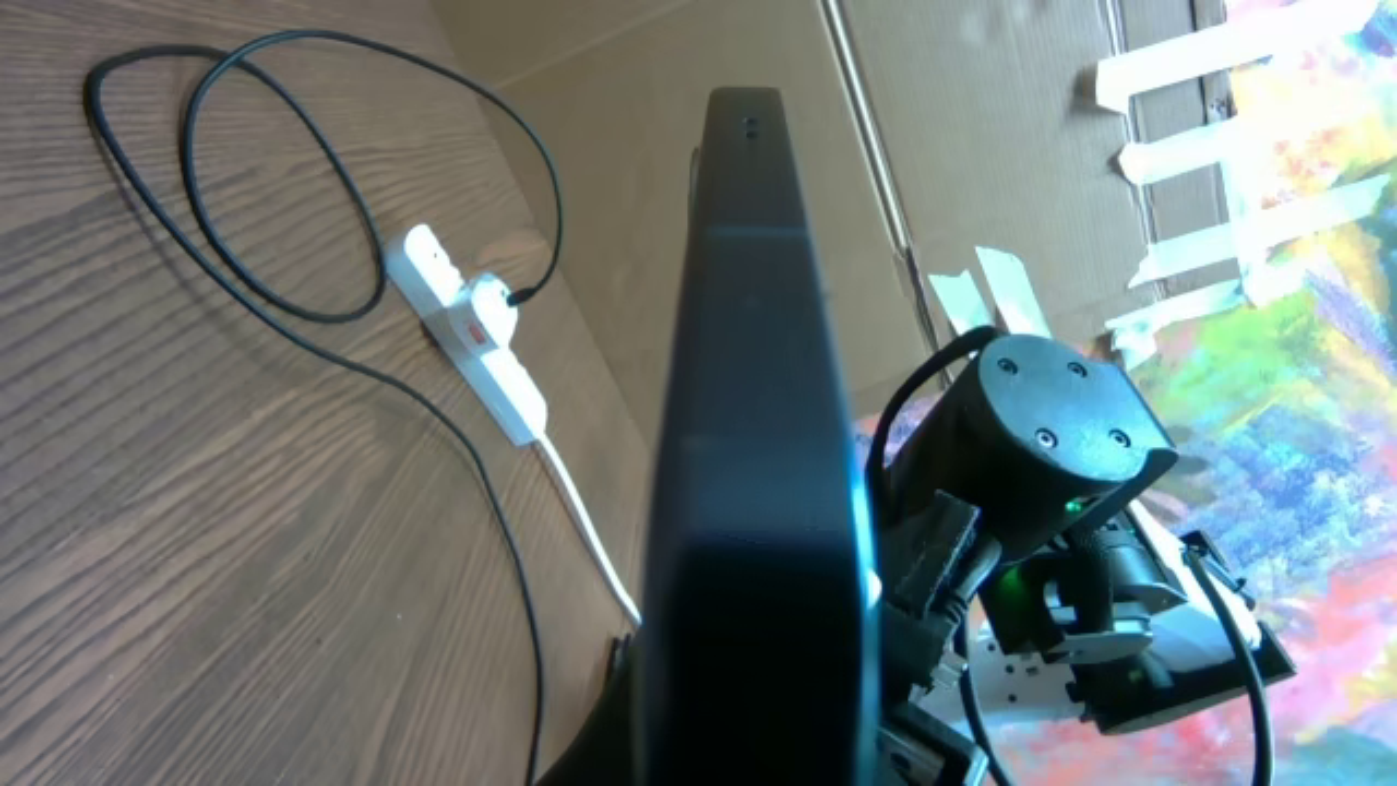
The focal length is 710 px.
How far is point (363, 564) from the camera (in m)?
0.400
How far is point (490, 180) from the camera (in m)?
0.815
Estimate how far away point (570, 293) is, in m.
0.951
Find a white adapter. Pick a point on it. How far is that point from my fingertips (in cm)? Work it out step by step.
Where the fingertips would meet: pixel (693, 645), depth ≈ 9.5 cm
White adapter: pixel (463, 308), depth ≈ 54.3 cm
Forward = object depth − fingertip depth = 54.3 − 9.5 = 44.8 cm
Right of the fingertips ≈ -18.0 cm
Down from the fingertips ≈ -9.9 cm
Straight-line distance = √(forward² + right² + down²) = √(44.8² + (-18.0)² + (-9.9)²) = 49.3 cm
